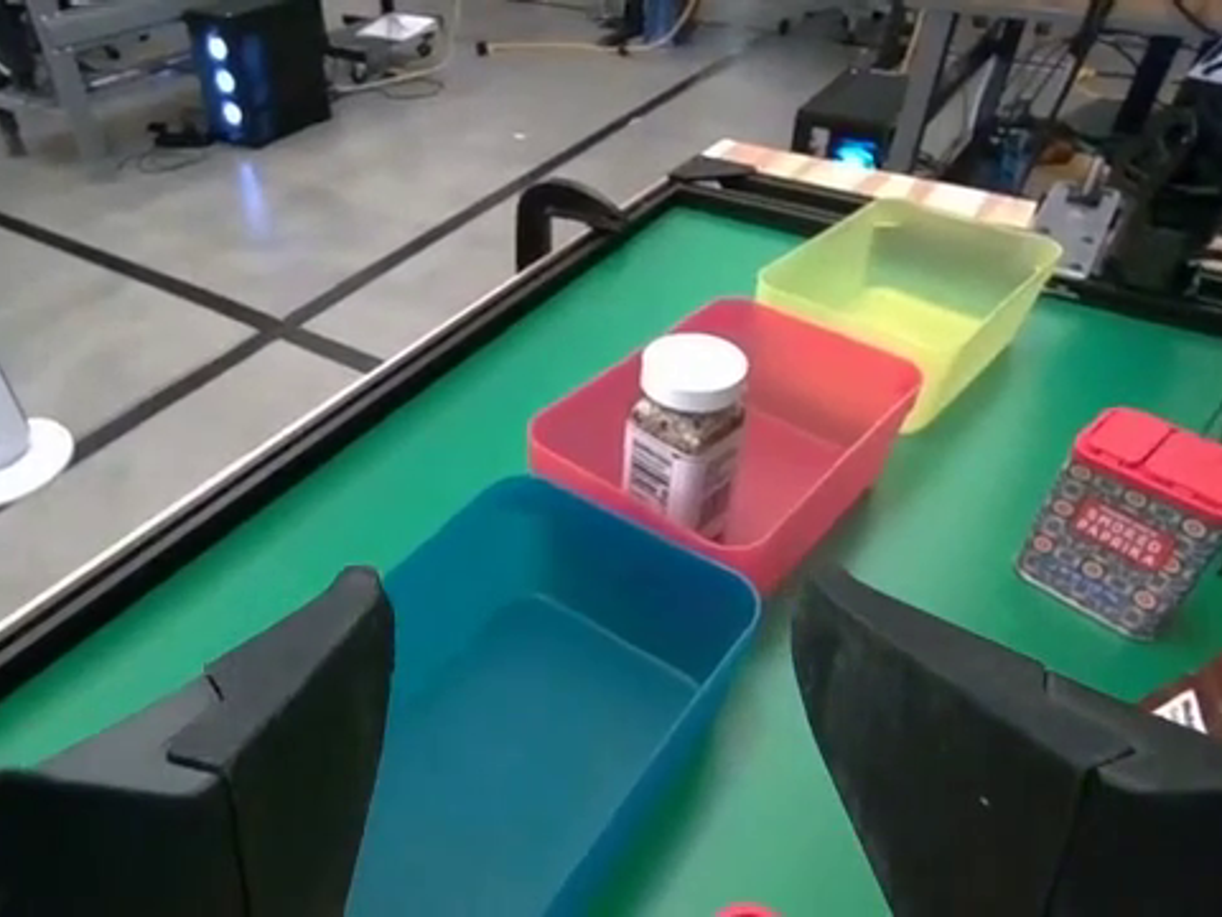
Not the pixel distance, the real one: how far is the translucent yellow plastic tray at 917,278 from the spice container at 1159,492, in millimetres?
364mm
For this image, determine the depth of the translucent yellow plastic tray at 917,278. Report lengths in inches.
27in
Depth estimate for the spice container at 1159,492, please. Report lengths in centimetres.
37cm
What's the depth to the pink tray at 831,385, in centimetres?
51cm
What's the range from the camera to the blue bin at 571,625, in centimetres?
41cm
